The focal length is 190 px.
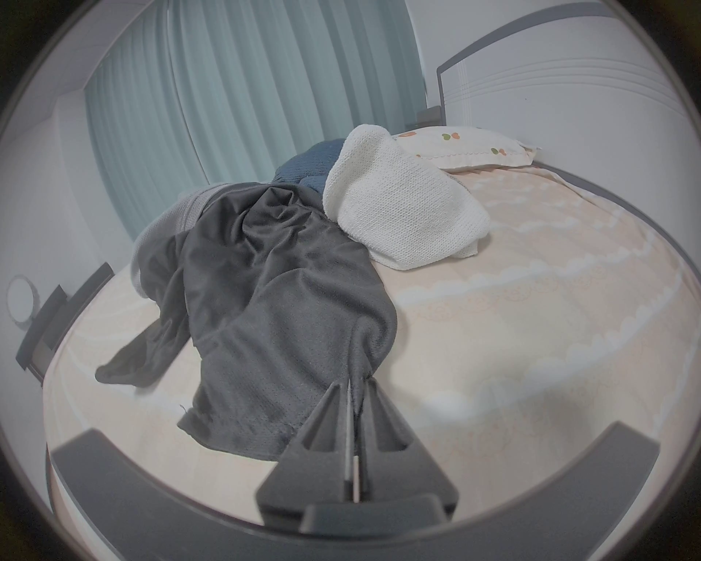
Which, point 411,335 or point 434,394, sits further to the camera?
point 411,335

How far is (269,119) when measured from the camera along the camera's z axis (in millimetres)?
967

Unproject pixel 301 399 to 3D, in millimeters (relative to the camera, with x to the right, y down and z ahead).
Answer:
(-24, 60, 84)

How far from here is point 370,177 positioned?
13.5cm

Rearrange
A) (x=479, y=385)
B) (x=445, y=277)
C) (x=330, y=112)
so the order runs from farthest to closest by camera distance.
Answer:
(x=330, y=112), (x=445, y=277), (x=479, y=385)

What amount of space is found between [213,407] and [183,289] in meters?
0.131

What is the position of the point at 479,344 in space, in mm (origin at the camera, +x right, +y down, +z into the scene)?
(71, 34, 88)

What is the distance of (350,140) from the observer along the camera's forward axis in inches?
4.85

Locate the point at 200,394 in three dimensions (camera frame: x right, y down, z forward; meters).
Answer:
(-0.093, 0.071, 0.088)

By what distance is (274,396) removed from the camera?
86 millimetres

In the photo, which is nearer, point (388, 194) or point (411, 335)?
point (411, 335)

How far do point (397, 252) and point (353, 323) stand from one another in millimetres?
69

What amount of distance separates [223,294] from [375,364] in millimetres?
136

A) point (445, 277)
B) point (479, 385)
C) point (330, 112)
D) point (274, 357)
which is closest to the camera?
point (479, 385)

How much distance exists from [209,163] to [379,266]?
5.661ft

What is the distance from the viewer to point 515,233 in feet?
0.504

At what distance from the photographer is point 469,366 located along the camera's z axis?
3.19 inches

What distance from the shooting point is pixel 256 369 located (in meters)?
0.097

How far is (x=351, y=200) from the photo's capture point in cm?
15.4

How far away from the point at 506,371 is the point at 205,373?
176mm

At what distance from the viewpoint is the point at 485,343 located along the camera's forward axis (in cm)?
8.7

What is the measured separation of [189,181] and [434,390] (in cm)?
199.4
